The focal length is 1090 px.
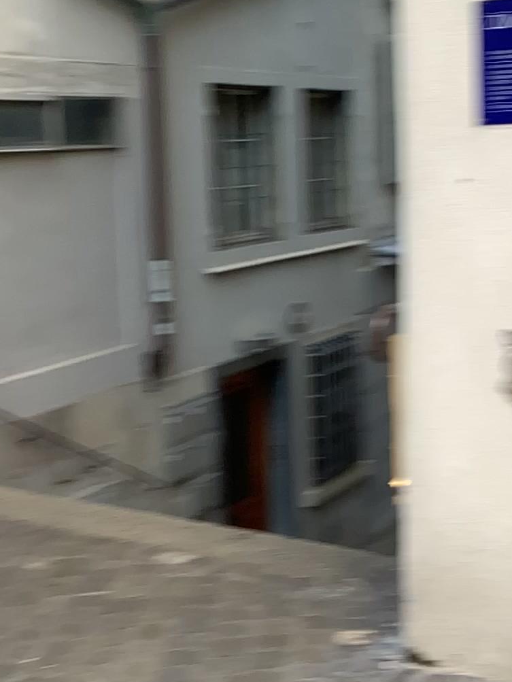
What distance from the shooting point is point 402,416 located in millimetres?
2686

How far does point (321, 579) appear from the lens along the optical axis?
10.9ft

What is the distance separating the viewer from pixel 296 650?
2.83 metres

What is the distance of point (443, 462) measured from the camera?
2.63 metres

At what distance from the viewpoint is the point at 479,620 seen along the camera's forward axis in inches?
104

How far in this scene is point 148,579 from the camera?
3.39 m

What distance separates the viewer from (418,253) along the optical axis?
2.58 metres

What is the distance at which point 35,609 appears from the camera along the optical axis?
317 centimetres

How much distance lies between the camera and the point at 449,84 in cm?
247
